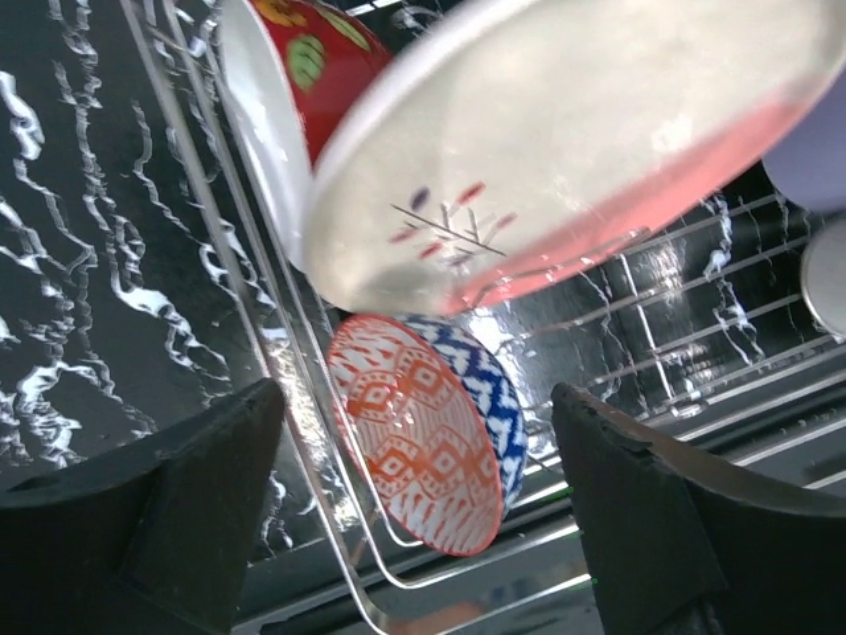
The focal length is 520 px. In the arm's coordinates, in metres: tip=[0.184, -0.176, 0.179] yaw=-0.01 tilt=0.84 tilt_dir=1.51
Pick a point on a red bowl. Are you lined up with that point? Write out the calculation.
Red bowl: pixel (284, 80)
Spot straight below the gripper: (404, 347)
Error right in the image ~ -0.046 m
Error up in the image ~ 0.102 m
Image right, in the arm's axes = (cos(yaw), sin(yaw)) = (cos(-0.01), sin(-0.01)) = (1.000, -0.010)
Image up, in the arm's axes = (-sin(yaw), cos(yaw)) = (0.010, 1.000)
Move = error right * image right + error up * image up = -0.046 * (1.000, -0.010) + 0.102 * (0.010, 1.000) = (-0.045, 0.102) m
New position = tip + move = (0.184, -0.176) + (-0.045, 0.102) = (0.139, -0.074) m
Length of the move = sqrt((-0.045)**2 + 0.102**2) = 0.111 m
Lined up (within 0.02 m)? 0.111 >= 0.02, so no
